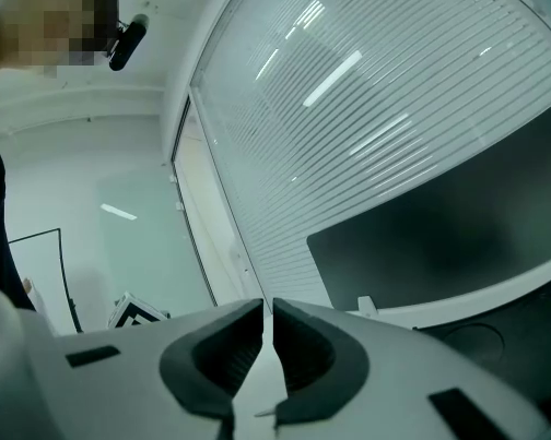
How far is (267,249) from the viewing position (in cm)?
65.5

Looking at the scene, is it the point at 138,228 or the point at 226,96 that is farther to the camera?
the point at 138,228

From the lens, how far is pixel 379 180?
334 mm

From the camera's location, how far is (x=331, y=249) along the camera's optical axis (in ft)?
1.351

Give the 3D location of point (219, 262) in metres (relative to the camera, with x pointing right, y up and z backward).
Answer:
(-0.642, -0.491, -1.788)

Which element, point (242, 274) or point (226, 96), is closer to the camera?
point (226, 96)

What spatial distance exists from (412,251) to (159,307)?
174.1 centimetres

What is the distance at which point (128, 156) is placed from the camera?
1.406 metres

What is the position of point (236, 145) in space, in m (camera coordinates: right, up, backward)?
(-0.172, 0.335, -0.688)

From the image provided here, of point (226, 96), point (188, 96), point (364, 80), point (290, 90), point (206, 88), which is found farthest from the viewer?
point (188, 96)

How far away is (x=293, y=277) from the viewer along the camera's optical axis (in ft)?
1.894

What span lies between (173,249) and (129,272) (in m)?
0.467

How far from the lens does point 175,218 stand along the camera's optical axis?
4.845 ft

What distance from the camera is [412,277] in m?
0.282

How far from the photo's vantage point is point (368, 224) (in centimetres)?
33.6

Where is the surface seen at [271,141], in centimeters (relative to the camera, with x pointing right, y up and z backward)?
(-1.1, 27.4, -54.0)

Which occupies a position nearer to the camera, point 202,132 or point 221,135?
point 221,135

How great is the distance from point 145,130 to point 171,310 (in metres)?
2.148

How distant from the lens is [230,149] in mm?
730

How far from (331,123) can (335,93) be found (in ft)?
0.278

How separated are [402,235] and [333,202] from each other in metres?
0.186

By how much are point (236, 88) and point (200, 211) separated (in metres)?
1.412

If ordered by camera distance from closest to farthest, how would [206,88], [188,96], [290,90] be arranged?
1. [290,90]
2. [206,88]
3. [188,96]
